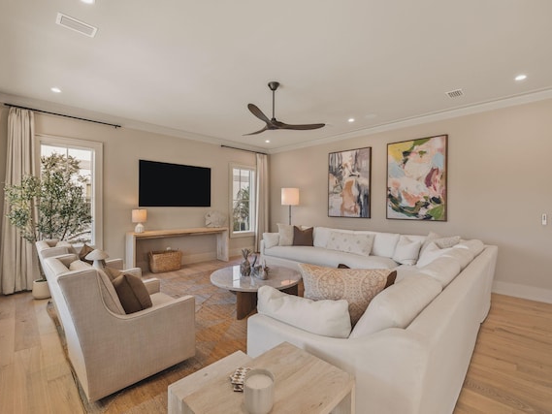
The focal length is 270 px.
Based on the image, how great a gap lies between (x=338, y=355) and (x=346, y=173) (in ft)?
15.4

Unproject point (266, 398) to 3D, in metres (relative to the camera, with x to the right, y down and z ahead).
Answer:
(-0.03, 0.59, 0.84)

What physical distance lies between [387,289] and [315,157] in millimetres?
4974

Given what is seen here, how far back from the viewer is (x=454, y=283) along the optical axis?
5.77 feet

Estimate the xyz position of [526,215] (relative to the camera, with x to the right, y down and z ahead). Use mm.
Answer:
(3306, 116, 3761)

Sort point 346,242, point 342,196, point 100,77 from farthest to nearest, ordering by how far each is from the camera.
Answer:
point 342,196 → point 346,242 → point 100,77

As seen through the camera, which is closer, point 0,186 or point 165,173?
point 0,186

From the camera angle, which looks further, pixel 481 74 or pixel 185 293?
pixel 185 293

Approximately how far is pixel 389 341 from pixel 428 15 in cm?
240

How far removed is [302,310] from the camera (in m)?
1.40

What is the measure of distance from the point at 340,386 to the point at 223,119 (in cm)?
440

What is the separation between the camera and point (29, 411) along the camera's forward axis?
1603mm

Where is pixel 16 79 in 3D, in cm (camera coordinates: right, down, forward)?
(-309, -151, 312)

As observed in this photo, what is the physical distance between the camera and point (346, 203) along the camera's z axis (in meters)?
5.55

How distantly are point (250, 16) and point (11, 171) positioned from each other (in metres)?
3.81

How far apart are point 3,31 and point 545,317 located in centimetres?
606

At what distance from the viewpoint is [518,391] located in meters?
1.95

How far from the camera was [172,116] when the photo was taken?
4520 millimetres

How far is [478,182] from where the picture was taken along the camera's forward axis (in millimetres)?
4099

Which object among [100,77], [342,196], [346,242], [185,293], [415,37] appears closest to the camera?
[415,37]

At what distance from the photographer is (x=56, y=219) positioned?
357cm

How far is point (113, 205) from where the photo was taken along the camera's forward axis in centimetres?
456

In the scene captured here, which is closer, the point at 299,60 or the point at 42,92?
the point at 299,60
